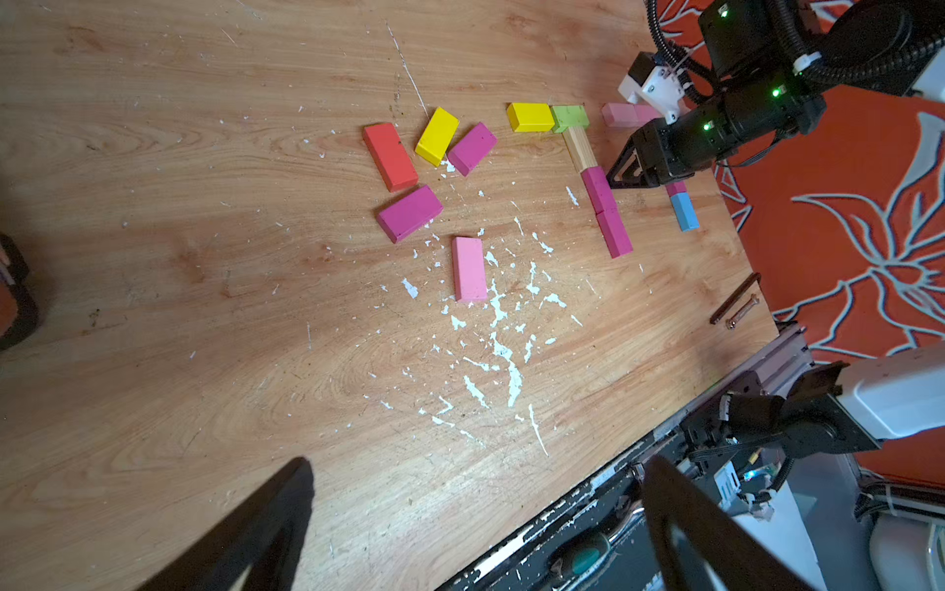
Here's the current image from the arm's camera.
up or down in the picture so the gripper points at the wood block at x=441, y=128
a) down
b) up
b
Quick check: fingertips to the wood block at x=441, y=128, along the approach axis, how far?
a) 0.326 metres
b) 0.162 metres
c) 0.081 metres
a
What is the two-direction offset between the gripper axis and the magenta rectangular block at x=418, y=208?
a) 0.057 metres to the right; 0.006 metres up
b) 0.057 metres to the left; 0.006 metres up
b
tcp to the magenta rectangular block at x=418, y=208 along the approach axis, how far
a) 0.552 metres
b) 0.256 metres
b
Does the end effector have to travel left to line up with the wood block at x=441, y=128?
a) Yes
b) No
a
